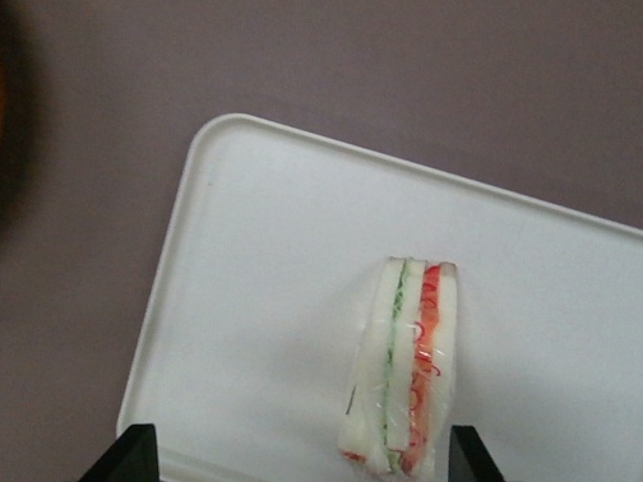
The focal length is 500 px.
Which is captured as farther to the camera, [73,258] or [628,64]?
[73,258]

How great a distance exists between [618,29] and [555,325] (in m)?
0.199

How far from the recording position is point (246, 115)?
34.5 centimetres

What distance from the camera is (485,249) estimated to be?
331 mm

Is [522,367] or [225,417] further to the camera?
[225,417]

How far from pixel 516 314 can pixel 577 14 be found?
0.202 meters

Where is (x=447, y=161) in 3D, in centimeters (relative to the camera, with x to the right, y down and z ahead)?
(8.6, -5.4, 33.7)

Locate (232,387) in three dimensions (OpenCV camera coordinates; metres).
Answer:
(-0.063, 0.105, 0.352)

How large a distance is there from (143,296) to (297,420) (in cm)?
14.3

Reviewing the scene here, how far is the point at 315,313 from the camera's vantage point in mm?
345

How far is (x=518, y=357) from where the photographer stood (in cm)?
32.7

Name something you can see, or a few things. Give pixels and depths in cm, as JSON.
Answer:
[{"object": "tray", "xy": [251, 292], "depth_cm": 35.0}, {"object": "sandwich", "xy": [406, 375], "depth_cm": 26.8}]

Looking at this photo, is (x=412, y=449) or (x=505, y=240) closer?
(x=412, y=449)

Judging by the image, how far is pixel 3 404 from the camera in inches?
14.79

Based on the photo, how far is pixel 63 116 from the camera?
0.368 m

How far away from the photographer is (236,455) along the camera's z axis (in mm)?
351

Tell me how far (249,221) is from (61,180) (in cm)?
14.2

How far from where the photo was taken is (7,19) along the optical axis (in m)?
0.372
